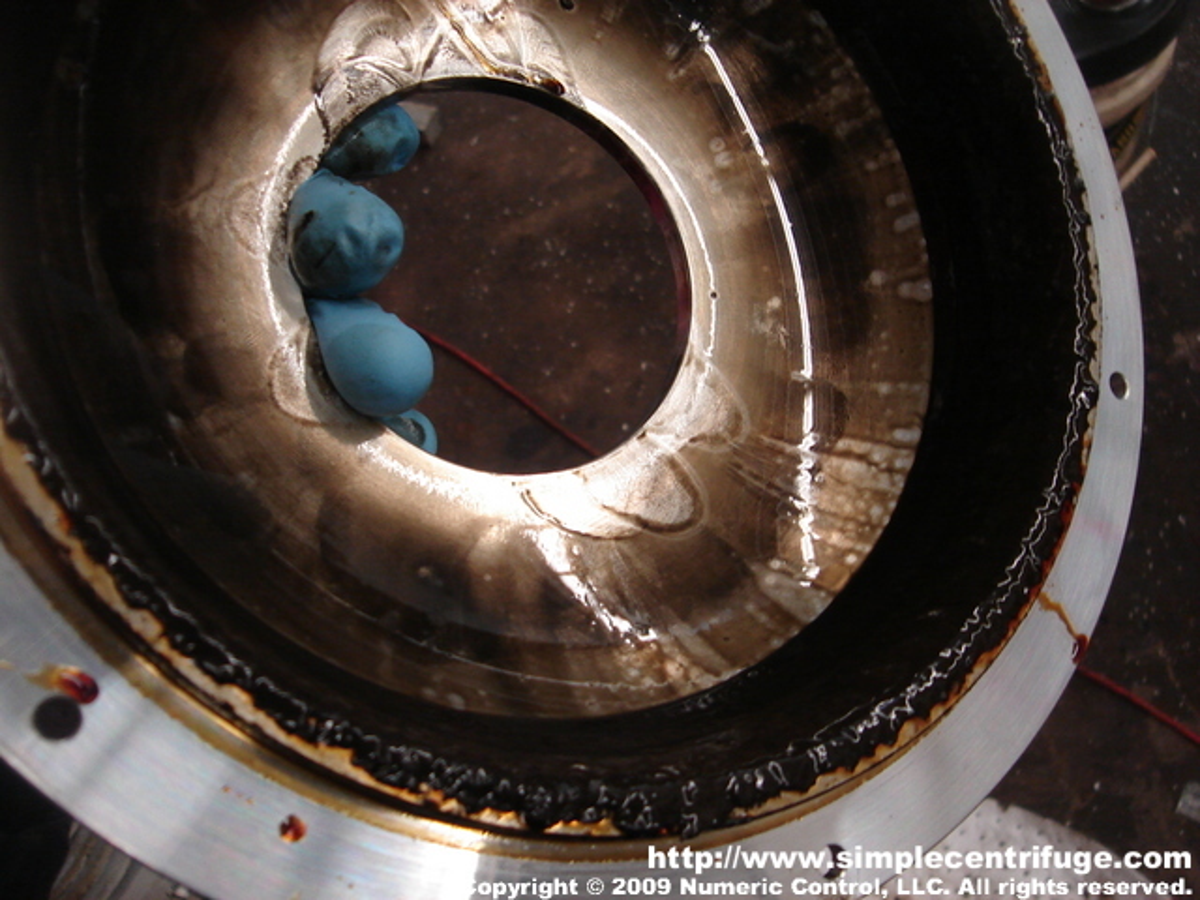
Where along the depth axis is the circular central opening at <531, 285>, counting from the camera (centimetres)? approx. 20.1cm
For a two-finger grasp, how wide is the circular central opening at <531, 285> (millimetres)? approx. 67mm
